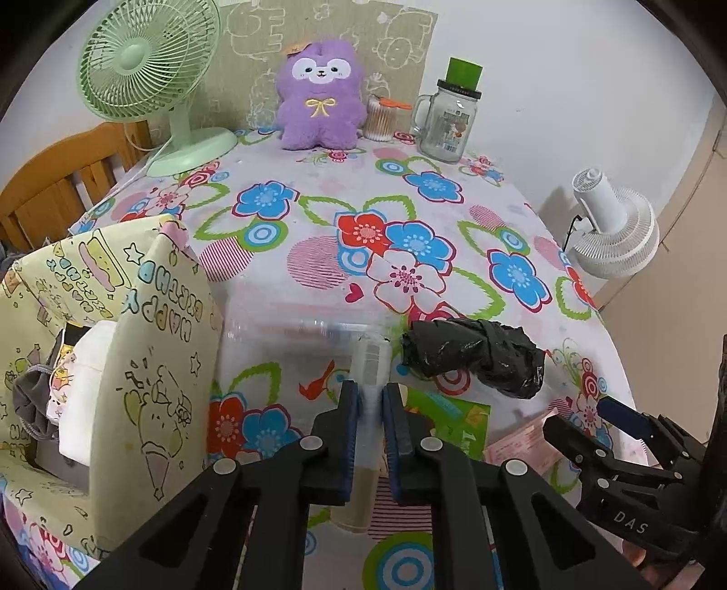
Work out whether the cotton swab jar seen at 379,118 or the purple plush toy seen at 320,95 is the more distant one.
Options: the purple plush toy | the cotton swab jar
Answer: the cotton swab jar
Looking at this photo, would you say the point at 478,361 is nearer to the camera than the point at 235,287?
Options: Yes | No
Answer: Yes
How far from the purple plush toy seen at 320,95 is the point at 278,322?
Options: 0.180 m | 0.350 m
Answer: 0.350 m
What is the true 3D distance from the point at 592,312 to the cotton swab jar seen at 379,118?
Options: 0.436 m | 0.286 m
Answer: 0.436 m
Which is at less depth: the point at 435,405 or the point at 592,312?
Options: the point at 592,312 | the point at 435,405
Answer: the point at 435,405
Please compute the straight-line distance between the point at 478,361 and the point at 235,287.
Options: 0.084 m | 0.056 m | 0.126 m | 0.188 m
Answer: 0.188 m
